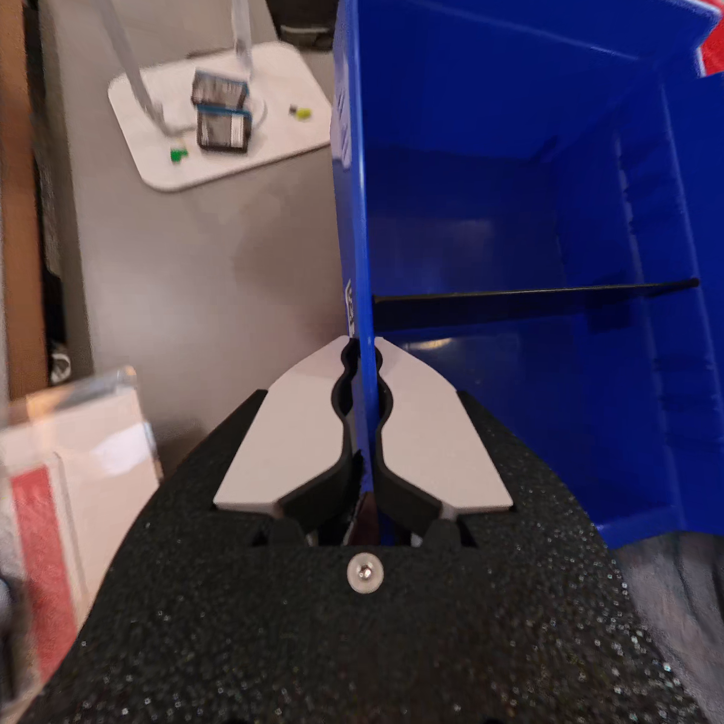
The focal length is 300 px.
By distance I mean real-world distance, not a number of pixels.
Please determine how far apart pixel <633, 358> and pixel <382, 33> are. Answer in a sentence.
Going straight from pixel <633, 358> to pixel <382, 33> covers 24.6cm.
Please determine how far apart pixel <608, 367> and pixel <107, 55> are. Answer in a sentence.
Going straight from pixel <608, 367> to pixel <107, 55> covers 61.7cm.
Please determine how far apart pixel <708, 164> and pixel <136, 304> are. Answer in a sentence.
Going straight from pixel <708, 164> to pixel <136, 304> covers 42.3cm.
Is pixel <136, 304> or is pixel <107, 55> the farther one from the camera? Answer in a sentence.
From the camera's viewpoint, the farther of pixel <136, 304> and pixel <107, 55> is pixel <107, 55>.
How far into the scene is pixel <531, 38>, counting from the camera? Answer in a sentence.
The camera sees pixel <531, 38> at a depth of 16.6cm.
